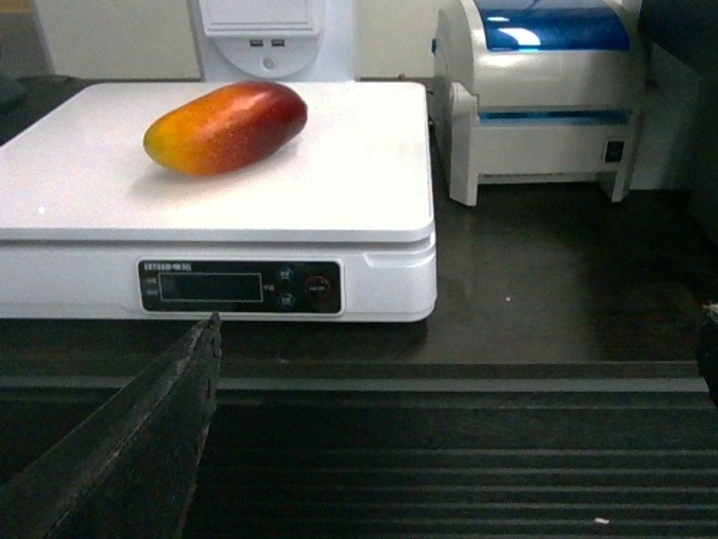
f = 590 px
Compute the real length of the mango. 11.3 centimetres.
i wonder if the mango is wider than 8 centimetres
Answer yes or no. No.
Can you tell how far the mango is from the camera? 40.2 centimetres.
